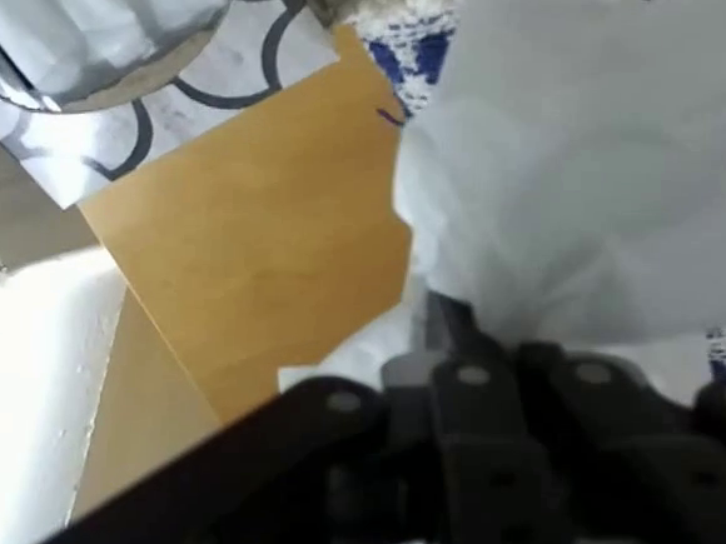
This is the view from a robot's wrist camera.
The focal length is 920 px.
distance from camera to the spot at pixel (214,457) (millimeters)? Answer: 108 millimeters.
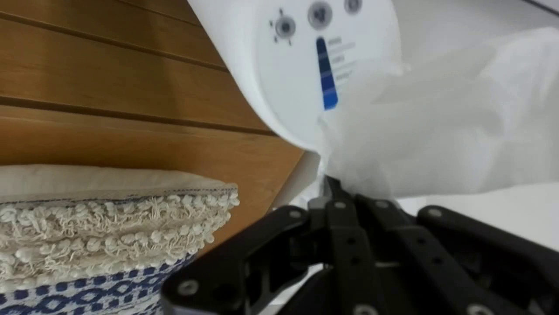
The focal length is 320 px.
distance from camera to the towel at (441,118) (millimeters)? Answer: 165 millimeters.
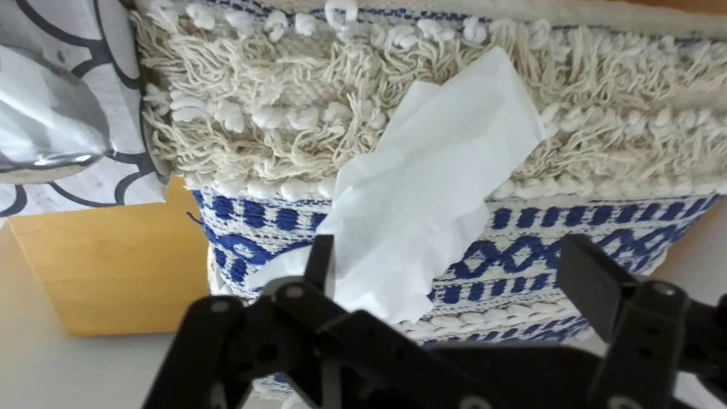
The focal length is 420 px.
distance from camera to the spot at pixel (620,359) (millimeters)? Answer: 81 millimeters.
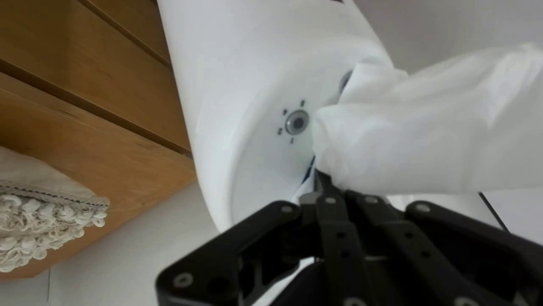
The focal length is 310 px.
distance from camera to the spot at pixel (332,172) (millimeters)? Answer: 154 millimeters.
